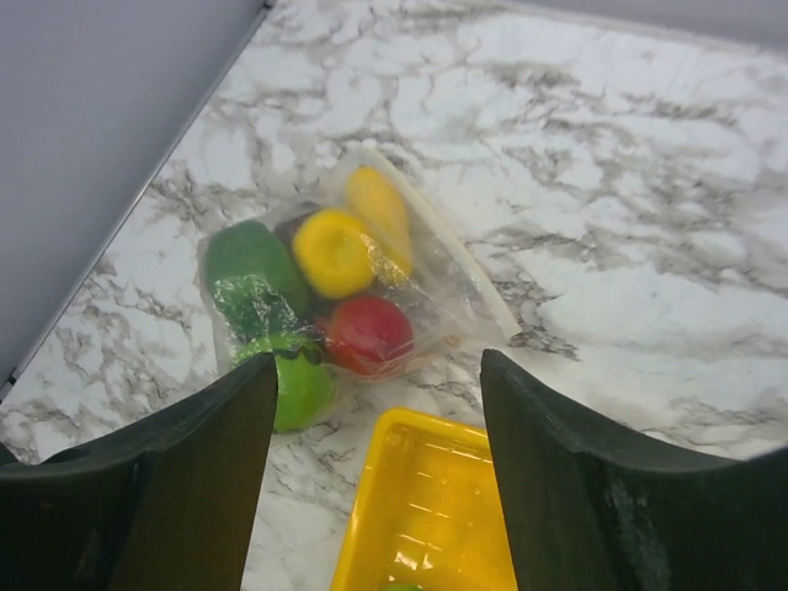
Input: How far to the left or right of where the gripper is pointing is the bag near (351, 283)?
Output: The TCP must translate sideways to align with the bag near (351, 283), by 2.9 cm to the left.
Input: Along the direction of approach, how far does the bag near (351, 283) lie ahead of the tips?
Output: To be level with the bag near (351, 283), the gripper must still advance 17.4 cm.
